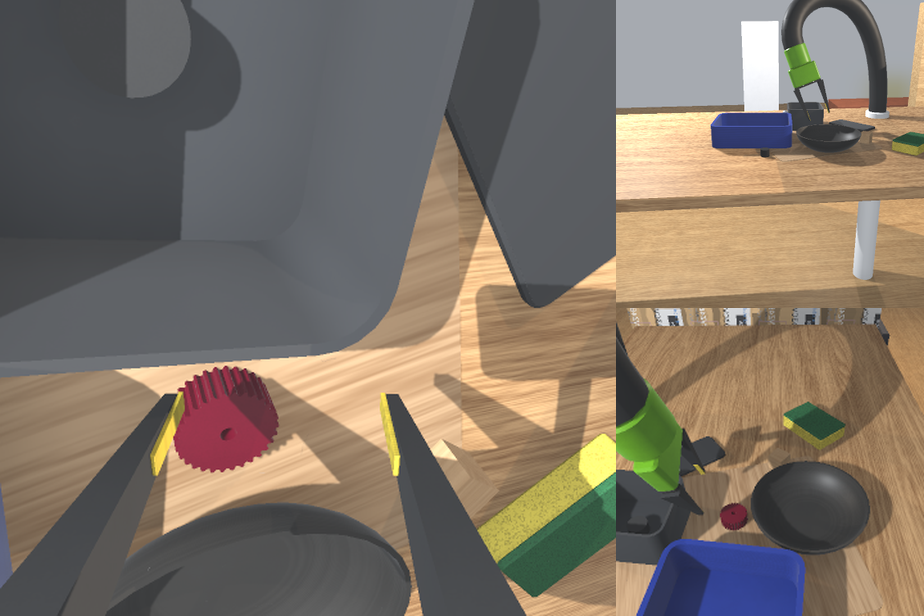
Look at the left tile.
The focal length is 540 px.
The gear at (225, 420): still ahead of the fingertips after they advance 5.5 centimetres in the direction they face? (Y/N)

N

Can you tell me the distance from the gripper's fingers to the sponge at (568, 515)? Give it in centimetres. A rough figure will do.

26 centimetres

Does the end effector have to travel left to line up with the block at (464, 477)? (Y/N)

N

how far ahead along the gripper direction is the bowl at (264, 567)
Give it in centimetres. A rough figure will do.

8 centimetres

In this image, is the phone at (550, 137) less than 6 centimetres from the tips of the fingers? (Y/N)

N

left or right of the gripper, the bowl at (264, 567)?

left

